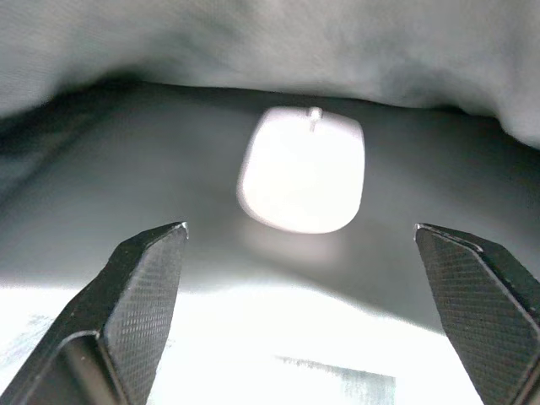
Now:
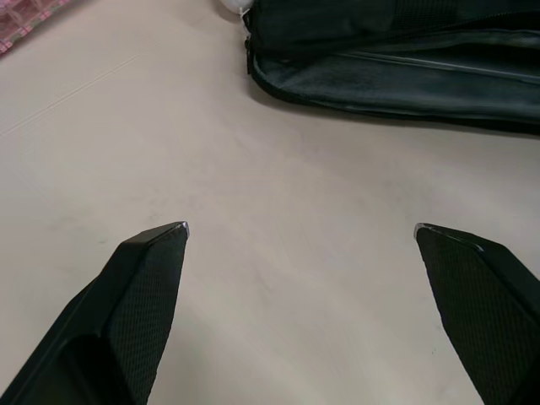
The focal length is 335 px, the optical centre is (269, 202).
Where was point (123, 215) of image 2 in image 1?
out of view
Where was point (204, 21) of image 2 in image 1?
out of view
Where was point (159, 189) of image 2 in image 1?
out of view
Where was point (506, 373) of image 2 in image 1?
on the gripper
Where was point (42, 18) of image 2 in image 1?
out of view
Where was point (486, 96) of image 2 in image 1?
out of view
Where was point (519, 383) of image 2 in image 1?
on the gripper
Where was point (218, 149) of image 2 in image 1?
out of view
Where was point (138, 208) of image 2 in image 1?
out of view
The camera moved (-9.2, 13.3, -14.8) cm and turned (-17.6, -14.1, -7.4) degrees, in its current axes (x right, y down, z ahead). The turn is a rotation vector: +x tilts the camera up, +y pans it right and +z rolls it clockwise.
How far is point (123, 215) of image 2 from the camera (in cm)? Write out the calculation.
Same point in image 1: out of view, so can't triangulate
Depth by eye ≈ 22.1 cm
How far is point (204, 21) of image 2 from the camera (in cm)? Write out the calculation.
Same point in image 1: out of view, so can't triangulate
Depth by eye ≈ 35.6 cm
